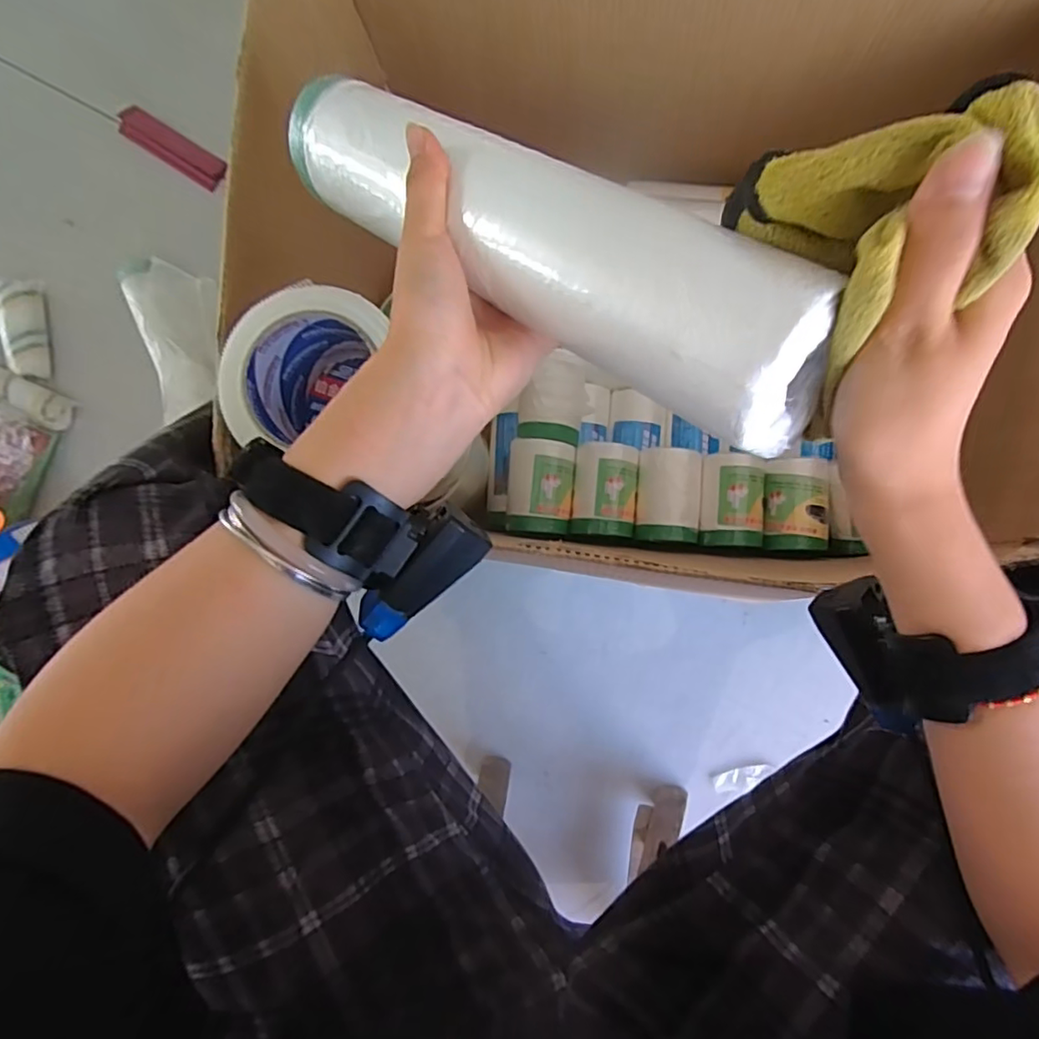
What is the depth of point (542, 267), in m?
0.238
